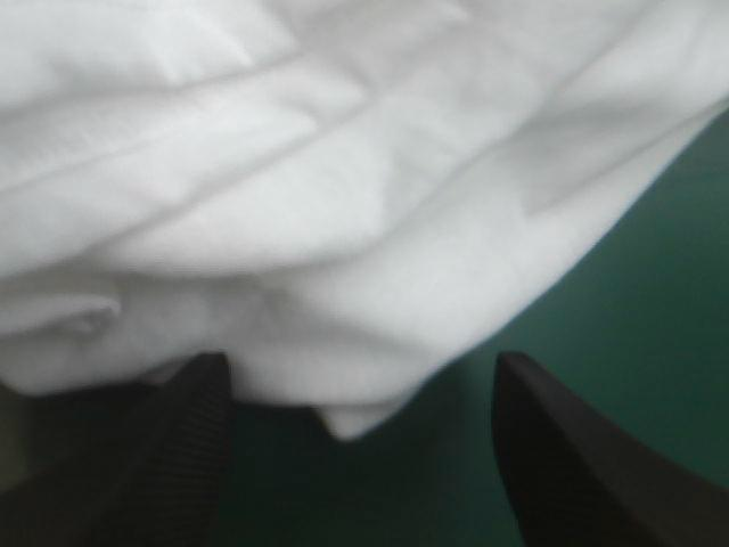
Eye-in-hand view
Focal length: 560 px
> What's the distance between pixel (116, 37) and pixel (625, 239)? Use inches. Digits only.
5.2
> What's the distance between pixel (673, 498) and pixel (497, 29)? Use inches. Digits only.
4.4
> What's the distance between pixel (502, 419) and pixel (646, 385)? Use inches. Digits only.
2.4
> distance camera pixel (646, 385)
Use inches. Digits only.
5.9
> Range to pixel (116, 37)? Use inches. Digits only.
4.6
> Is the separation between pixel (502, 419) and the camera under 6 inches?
yep
